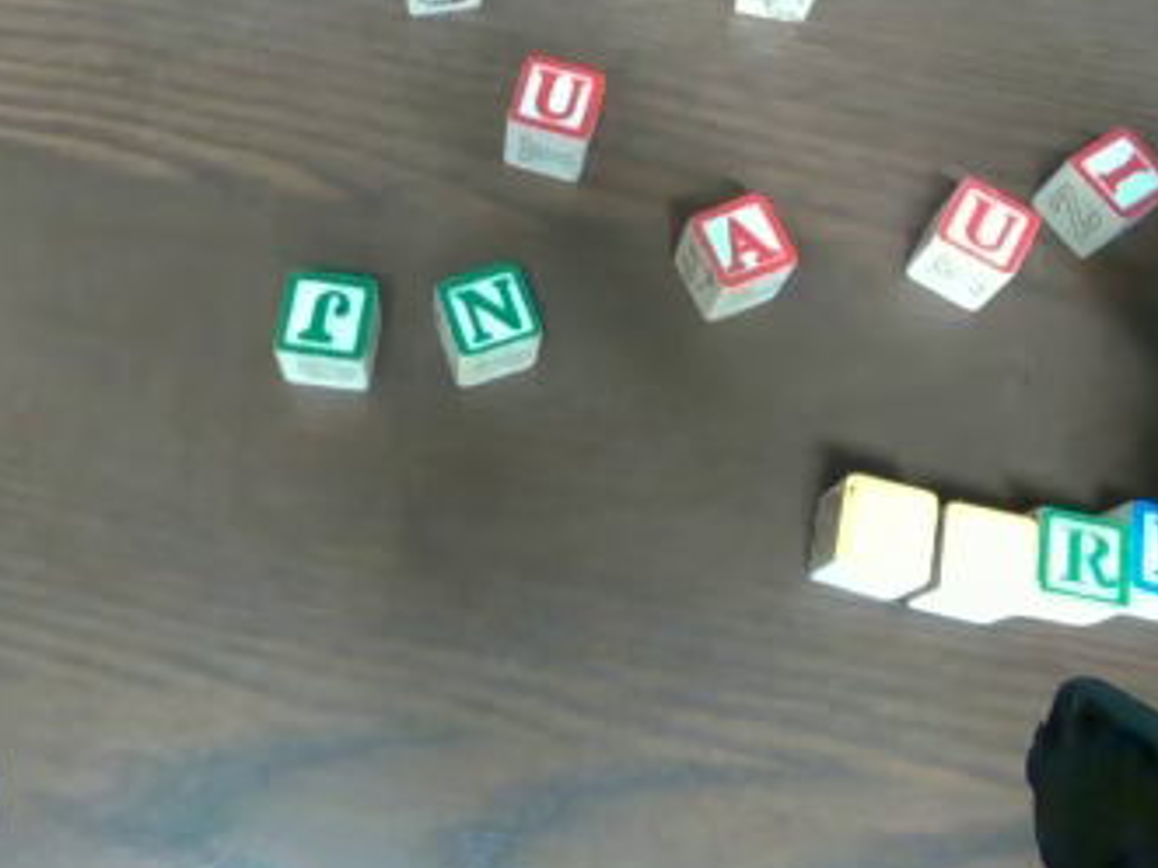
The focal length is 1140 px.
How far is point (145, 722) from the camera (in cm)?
35.3
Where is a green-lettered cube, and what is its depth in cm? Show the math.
Pixel: (327, 330)
Endpoints: (320, 386), (334, 275)
Span in pixels = sqrt((334 - 320)**2 + (386 - 275)**2) = 112 px
Actual span ~ 3.8 cm
Distance from the camera = focal length * actual span / span in pixels = 1140 * 3.8 / 112 = 38.7 cm
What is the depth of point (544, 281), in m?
0.415
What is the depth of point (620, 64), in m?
0.452
